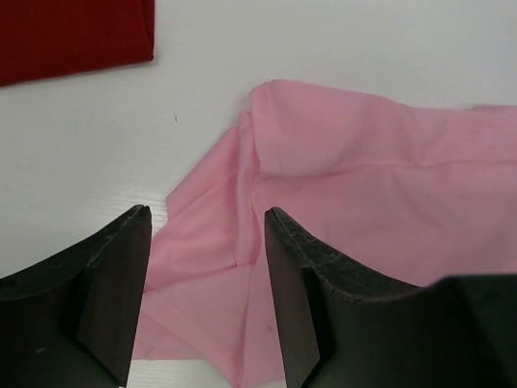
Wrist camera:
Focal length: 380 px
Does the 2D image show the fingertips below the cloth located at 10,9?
Yes.
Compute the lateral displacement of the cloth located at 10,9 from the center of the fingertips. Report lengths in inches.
About 7.8 inches left.
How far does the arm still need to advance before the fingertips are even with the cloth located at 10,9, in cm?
I'd say 27.0 centimetres.
